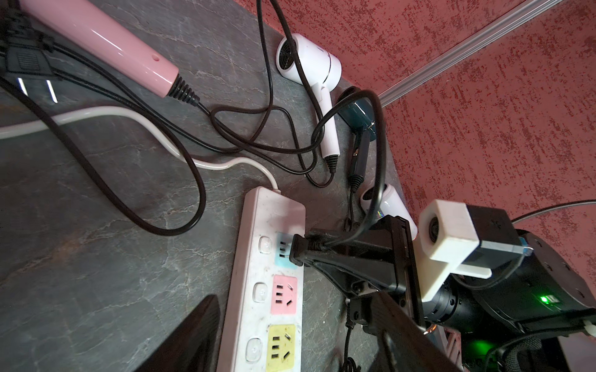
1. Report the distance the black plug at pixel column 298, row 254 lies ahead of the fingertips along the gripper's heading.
0.092 meters ahead.
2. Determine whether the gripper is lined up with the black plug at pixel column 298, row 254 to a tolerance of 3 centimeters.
No
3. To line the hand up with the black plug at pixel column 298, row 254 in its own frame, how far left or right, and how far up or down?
Move the gripper 0.003 meters to the right and 0.061 meters down.
